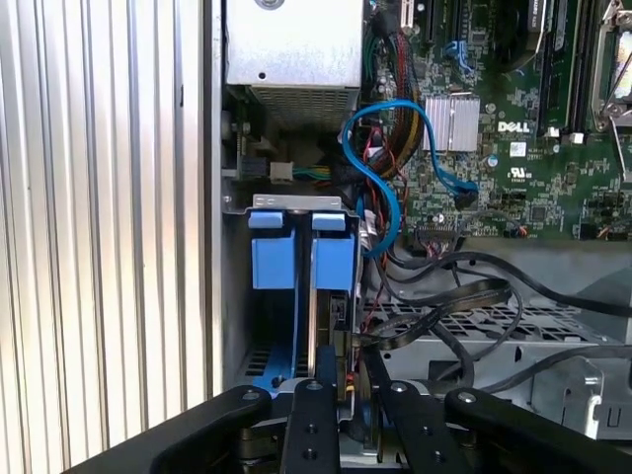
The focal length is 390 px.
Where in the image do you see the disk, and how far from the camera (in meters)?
(314,297), 0.204 meters

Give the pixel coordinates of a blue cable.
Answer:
(392, 204)

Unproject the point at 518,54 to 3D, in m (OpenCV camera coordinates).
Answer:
(0.138, -0.127, 0.262)

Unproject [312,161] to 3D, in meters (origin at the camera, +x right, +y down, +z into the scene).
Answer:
(-0.002, -0.066, 0.321)

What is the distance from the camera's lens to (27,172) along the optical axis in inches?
13.48

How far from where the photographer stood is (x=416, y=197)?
0.33 metres

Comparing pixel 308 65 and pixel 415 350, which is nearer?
pixel 308 65

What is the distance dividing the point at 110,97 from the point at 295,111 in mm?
200

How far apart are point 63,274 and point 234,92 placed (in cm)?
26.9

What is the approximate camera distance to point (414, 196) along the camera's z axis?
328 millimetres

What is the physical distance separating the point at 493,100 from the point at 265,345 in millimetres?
269

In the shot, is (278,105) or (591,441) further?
(278,105)

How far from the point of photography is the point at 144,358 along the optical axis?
0.36 metres

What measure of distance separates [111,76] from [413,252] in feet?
0.99

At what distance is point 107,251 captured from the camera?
350mm

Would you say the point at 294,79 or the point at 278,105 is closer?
the point at 294,79

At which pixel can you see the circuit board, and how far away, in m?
(523, 118), 0.321 m

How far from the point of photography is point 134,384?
1.196 ft

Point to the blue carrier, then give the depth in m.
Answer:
[274,259], 0.198 m

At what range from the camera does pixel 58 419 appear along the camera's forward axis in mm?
368

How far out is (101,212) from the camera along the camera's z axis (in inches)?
13.61
